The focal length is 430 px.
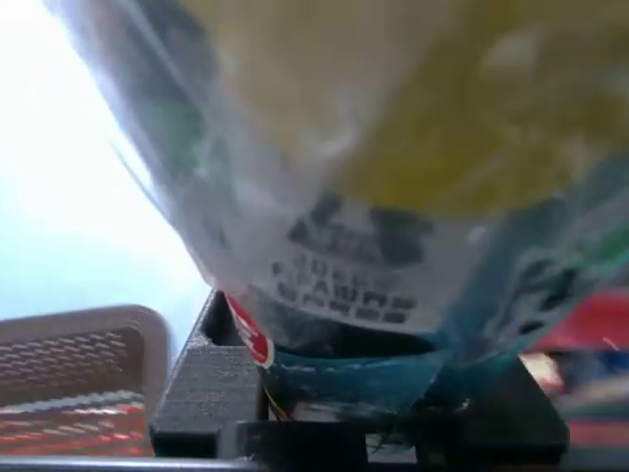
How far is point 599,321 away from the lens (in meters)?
0.270

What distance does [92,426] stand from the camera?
1.077 feet

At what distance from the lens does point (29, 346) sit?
0.295 metres

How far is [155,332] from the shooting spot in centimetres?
30.2

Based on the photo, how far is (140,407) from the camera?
1.109 ft

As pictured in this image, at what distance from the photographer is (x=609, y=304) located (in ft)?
0.861

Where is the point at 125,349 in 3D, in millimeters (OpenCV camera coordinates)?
(-140, 84, 312)

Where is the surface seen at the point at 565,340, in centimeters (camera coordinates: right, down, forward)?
(16.1, 6.7, 27.9)

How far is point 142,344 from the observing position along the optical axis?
0.311m

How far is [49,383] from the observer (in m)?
0.321

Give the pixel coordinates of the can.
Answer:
[404, 197]
